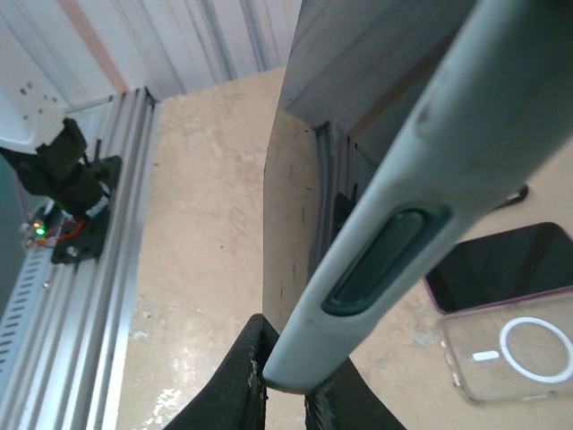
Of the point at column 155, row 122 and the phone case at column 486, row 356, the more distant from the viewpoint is the point at column 155, row 122.
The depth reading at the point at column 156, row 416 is 33.0 cm.
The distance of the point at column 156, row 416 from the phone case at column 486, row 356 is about 30.6 cm.
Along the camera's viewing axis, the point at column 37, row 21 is 61.8 cm out.
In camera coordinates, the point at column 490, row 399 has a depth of 28.5 cm.
